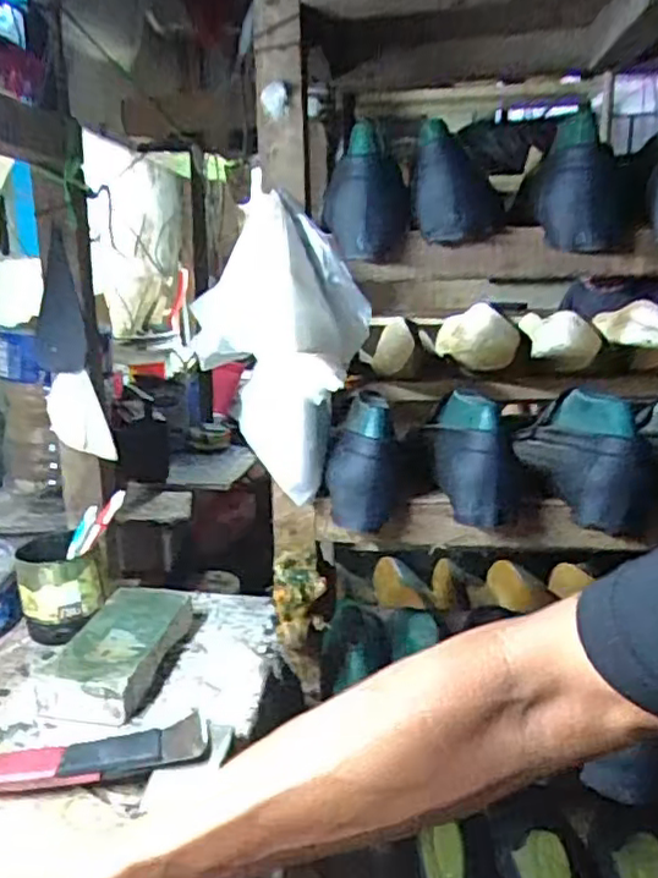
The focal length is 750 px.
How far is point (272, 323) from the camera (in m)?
0.66
